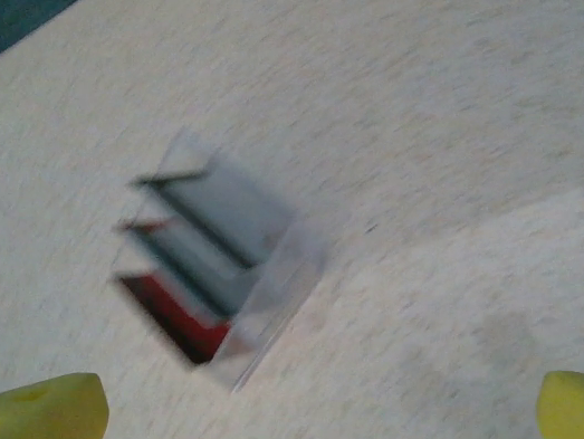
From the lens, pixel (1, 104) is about 18.7 in away.
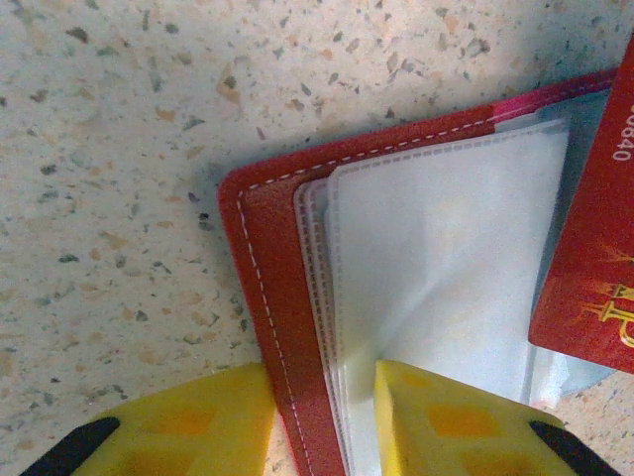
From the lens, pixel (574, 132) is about 3.4 in away.
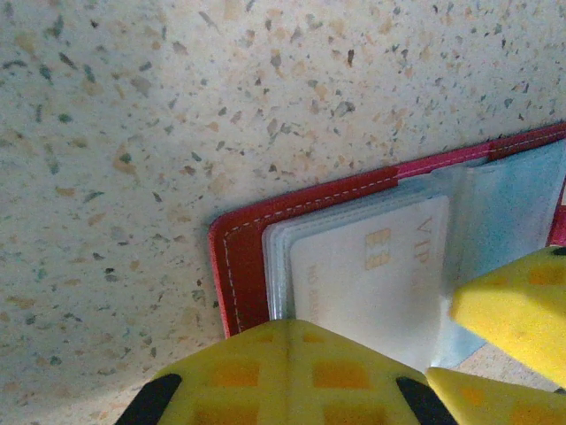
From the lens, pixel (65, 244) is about 2.7 in away.
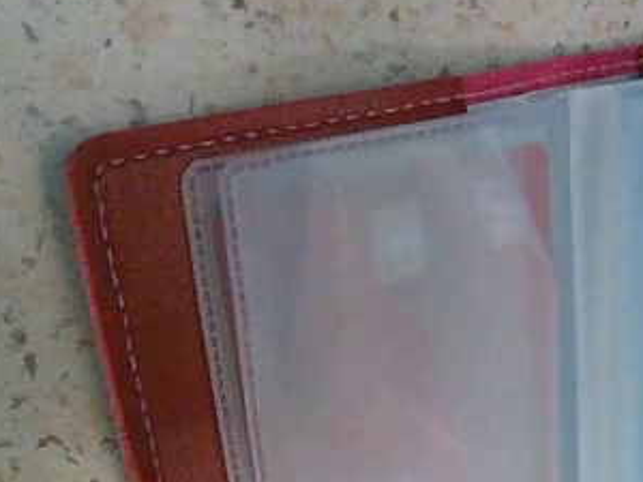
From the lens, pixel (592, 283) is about 5.5 in away.
